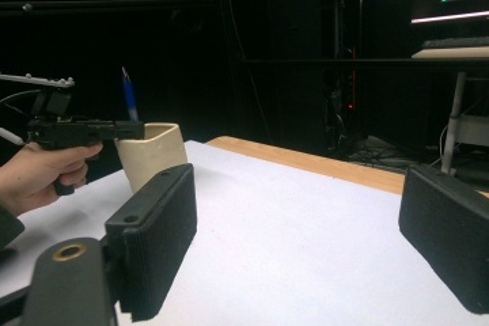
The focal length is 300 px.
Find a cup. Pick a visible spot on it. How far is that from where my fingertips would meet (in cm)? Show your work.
Where the fingertips would meet: pixel (289, 180), depth ≈ 11.2 cm
Cup: pixel (151, 154), depth ≈ 44.2 cm
Forward = object depth − fingertip depth = 44.2 − 11.2 = 33.0 cm
Right of the fingertips ≈ -18.1 cm
Down from the fingertips ≈ -2.0 cm
Total distance = √(forward² + right² + down²) = √(33.0² + (-18.1)² + (-2.0)²) = 37.7 cm
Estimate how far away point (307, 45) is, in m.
1.499
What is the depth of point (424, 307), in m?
0.265
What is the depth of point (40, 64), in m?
0.981
